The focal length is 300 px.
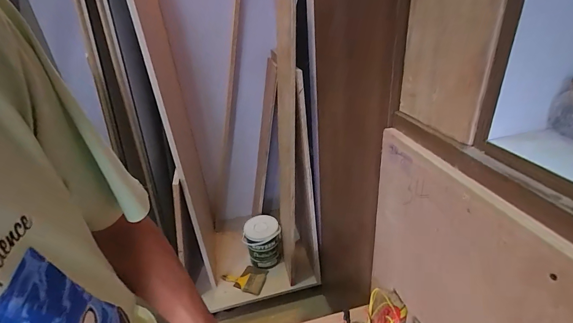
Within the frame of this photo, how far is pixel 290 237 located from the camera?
157.5 cm

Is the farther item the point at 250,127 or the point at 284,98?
the point at 250,127

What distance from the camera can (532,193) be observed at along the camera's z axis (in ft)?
1.08

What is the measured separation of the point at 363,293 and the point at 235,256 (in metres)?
0.87

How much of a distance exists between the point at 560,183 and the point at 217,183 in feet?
5.50

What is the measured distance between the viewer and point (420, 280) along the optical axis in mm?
596

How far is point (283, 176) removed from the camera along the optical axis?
5.836 ft

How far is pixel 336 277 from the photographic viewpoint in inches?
54.26

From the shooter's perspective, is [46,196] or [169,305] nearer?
[46,196]

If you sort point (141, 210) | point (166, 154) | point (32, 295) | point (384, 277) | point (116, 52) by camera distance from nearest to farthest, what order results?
point (32, 295) → point (141, 210) → point (384, 277) → point (116, 52) → point (166, 154)

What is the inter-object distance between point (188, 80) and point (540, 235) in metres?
1.54

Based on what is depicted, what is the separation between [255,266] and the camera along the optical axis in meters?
1.60

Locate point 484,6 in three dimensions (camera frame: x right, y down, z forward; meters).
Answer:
(0.231, -0.180, 0.347)

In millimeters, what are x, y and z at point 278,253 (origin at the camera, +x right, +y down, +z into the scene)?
(-42, 498, 1617)

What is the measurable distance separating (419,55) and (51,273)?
52.1cm

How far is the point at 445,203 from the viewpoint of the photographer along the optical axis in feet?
1.48

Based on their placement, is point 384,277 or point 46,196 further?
point 384,277

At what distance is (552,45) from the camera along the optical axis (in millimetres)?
352

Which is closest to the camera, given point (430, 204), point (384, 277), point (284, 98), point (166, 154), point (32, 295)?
point (32, 295)

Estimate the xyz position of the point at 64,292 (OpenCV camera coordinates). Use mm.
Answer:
(-170, 100, 228)

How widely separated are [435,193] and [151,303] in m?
0.43

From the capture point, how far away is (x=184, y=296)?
39.3cm

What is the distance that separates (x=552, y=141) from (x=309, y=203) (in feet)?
3.48
